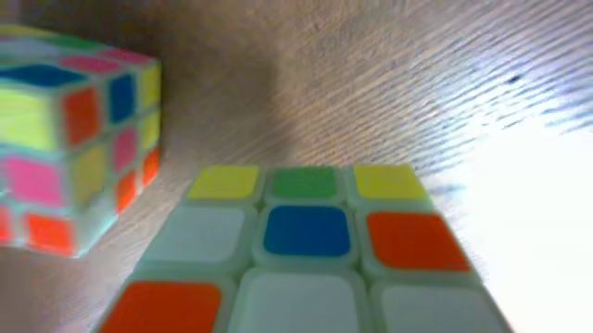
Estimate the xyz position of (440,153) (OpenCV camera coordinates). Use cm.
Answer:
(6.4, -0.5, 13.1)

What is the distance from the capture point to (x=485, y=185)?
0.137 m

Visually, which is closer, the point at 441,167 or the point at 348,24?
the point at 348,24

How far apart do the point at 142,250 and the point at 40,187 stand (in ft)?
0.327

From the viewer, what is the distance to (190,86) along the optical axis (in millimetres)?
125

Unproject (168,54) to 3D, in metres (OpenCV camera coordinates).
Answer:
(-0.050, -0.045, 0.120)

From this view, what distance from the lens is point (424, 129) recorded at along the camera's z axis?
0.416ft

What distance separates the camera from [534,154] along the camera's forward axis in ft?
0.423

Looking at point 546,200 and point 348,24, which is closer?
point 348,24

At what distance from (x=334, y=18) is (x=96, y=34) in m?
0.094

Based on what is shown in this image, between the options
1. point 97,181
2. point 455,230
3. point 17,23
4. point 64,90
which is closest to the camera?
point 64,90

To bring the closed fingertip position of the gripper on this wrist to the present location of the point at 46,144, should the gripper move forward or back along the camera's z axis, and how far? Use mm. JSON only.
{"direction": "back", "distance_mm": 18}

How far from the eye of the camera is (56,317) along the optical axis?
0.209 meters

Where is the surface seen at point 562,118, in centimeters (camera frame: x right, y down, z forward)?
(10.9, -1.9, 12.1)

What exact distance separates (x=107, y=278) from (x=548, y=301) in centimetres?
26.0

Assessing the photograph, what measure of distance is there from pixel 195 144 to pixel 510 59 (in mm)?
133

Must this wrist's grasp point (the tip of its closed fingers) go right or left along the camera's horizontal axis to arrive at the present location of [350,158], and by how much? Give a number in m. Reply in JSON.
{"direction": "right", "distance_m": 0.026}

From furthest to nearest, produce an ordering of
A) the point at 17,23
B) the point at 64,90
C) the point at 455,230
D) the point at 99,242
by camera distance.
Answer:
the point at 99,242, the point at 455,230, the point at 17,23, the point at 64,90

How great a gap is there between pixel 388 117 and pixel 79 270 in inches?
7.93

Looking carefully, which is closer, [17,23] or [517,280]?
[17,23]

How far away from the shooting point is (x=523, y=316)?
6.91 inches

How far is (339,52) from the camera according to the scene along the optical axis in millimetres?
115

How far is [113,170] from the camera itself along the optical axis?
4.13 inches

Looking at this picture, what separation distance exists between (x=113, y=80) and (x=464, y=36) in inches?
4.82

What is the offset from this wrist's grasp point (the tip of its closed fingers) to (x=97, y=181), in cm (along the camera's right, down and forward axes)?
(-6.4, -2.9, 0.3)

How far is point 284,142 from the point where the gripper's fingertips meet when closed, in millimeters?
60

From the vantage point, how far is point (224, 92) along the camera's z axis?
126 mm
